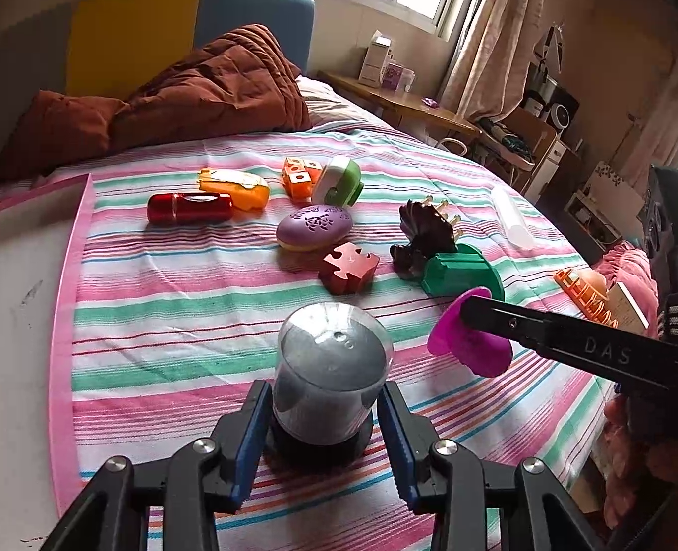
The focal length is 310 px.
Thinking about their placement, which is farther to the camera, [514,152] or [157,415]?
[514,152]

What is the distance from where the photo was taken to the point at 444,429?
0.16 metres

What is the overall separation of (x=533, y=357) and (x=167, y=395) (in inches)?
11.05

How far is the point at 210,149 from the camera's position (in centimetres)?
33.9

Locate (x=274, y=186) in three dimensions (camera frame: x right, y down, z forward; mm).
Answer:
(-65, -94, 303)

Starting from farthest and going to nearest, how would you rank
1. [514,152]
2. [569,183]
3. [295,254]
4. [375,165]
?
1. [569,183]
2. [514,152]
3. [375,165]
4. [295,254]

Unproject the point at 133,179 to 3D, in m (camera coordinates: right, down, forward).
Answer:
(-0.215, -0.109, 0.258)

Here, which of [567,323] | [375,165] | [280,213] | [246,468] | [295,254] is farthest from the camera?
[375,165]

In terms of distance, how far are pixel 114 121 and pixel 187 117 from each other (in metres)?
0.10

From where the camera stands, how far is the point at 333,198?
0.897 feet

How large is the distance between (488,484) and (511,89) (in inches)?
76.79

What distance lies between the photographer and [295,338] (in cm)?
9.9

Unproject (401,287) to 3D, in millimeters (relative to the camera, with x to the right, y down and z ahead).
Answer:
(51, 9, 244)

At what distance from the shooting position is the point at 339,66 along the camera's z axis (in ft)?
3.73

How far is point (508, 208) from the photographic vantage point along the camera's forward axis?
42.5cm

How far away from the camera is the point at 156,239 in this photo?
0.679 ft

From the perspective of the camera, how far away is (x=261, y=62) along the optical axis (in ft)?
1.41

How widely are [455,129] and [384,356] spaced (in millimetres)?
1150

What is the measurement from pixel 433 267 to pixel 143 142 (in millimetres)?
368

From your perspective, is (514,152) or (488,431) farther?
(514,152)

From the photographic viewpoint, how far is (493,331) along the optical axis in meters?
0.15

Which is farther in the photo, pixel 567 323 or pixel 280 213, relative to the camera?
pixel 280 213

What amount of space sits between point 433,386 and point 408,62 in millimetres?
1637
